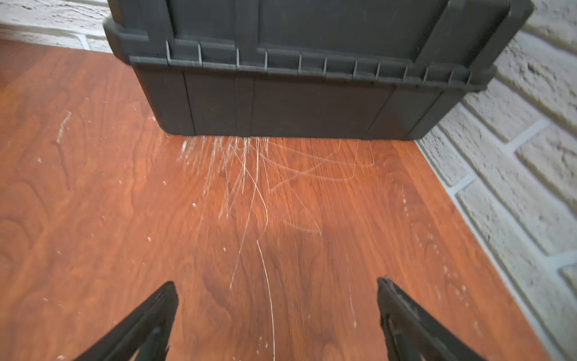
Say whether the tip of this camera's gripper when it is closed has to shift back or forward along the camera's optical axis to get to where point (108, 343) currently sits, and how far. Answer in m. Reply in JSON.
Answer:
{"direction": "back", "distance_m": 0.033}

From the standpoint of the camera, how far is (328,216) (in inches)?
8.56

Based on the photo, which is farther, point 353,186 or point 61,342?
point 353,186

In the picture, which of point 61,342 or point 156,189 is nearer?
point 61,342

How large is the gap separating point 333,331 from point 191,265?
12.5 cm

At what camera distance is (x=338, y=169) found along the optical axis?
25.8 centimetres

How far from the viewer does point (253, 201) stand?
0.701 ft

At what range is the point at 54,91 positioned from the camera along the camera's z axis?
27.5 centimetres

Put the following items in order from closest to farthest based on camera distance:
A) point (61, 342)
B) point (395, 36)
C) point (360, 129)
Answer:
point (61, 342) < point (395, 36) < point (360, 129)

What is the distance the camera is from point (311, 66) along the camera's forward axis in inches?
7.80

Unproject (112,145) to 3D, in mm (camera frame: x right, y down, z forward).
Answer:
(-193, -35, 233)

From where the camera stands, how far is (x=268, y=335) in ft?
0.496

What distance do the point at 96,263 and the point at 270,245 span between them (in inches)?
5.60

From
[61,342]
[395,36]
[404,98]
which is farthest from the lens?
[404,98]

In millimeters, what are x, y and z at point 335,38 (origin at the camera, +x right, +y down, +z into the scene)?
(53, -122, 190)

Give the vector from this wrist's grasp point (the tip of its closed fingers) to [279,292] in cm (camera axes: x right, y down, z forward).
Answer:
(-0.1, 3.8, 7.3)

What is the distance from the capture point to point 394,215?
0.761 ft

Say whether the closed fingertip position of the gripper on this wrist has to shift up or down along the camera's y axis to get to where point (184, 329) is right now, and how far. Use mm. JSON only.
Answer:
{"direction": "down", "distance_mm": 52}

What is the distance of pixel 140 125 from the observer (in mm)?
256

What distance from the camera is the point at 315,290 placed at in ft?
0.569

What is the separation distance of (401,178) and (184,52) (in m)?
0.277

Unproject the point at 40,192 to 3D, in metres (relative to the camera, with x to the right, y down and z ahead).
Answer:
(-0.228, 0.013, 0.191)

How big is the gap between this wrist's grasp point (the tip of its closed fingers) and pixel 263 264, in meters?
0.088

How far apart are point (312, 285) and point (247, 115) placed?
180mm

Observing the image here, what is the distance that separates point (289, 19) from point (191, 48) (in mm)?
87

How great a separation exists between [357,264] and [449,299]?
0.089m

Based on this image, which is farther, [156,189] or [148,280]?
[156,189]
